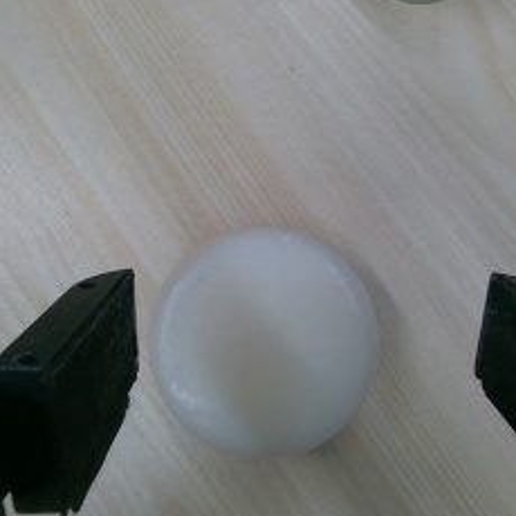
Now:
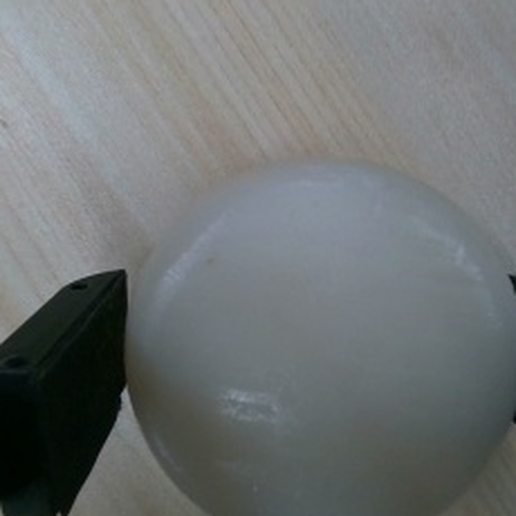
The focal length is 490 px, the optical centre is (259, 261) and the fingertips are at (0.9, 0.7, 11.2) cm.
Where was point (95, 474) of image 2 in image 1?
[112, 472]
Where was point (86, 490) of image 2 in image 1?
[110, 488]
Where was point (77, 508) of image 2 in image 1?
[106, 505]
